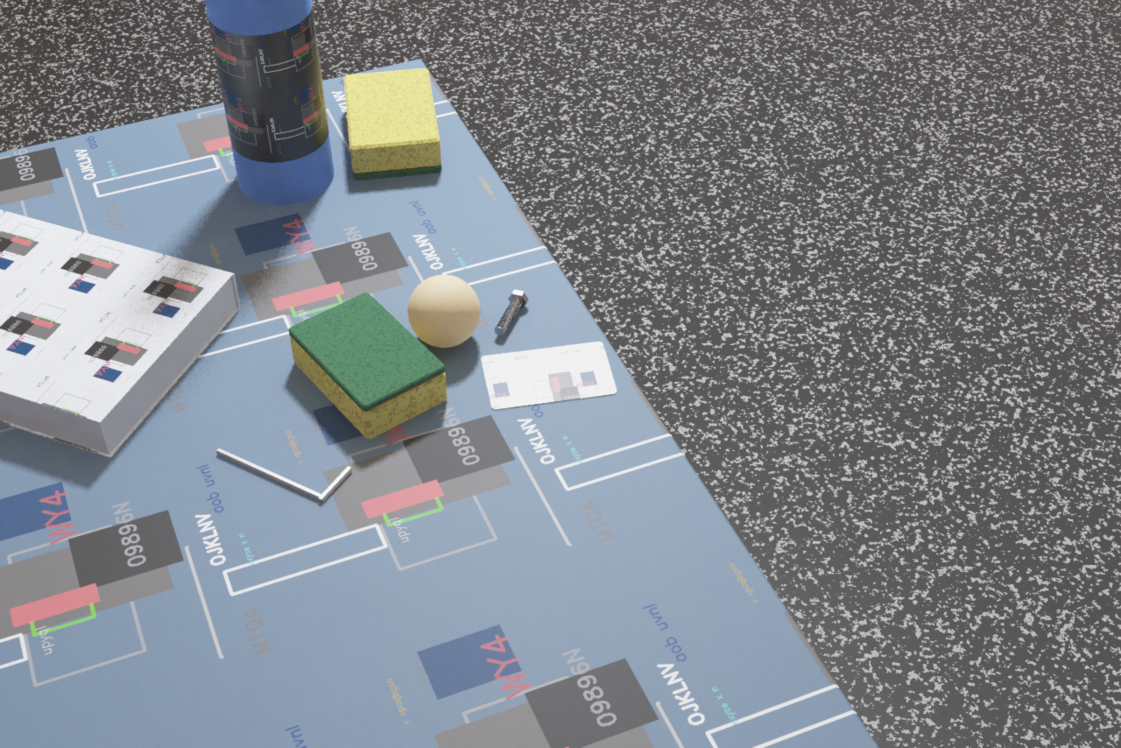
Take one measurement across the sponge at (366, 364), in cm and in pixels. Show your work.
Physical size ≈ 7.0 cm
Edge pixels: (329, 400), (405, 328)
Size in the image = √((405 - 329)² + (400 - 328)²) = 105 px
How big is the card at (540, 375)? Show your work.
Physical size ≈ 8.6 cm
Edge pixels: (486, 383), (609, 367)
Size in the image = √((609 - 486)² + (383 - 367)²) = 124 px
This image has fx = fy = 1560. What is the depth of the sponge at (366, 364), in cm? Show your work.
Distance from the camera = focal length × physical size / size in the image = 1560 × 7.0 / 105 = 104.0 cm
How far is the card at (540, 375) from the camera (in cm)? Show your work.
Distance from the camera = focal length × physical size / size in the image = 1560 × 8.6 / 124 = 108.2 cm
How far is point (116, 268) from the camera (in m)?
1.109
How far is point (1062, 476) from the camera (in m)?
1.874
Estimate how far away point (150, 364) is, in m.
1.034
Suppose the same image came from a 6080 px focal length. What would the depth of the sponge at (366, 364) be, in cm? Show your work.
Distance from the camera = focal length × physical size / size in the image = 6080 × 7.0 / 105 = 405.3 cm
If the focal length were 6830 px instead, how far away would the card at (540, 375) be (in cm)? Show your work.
Distance from the camera = focal length × physical size / size in the image = 6830 × 8.6 / 124 = 473.7 cm
